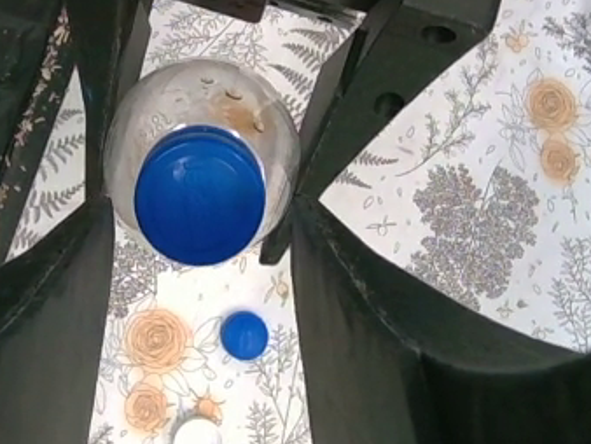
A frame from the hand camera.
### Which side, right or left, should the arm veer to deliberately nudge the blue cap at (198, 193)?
left

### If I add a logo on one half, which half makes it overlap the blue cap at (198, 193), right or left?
left

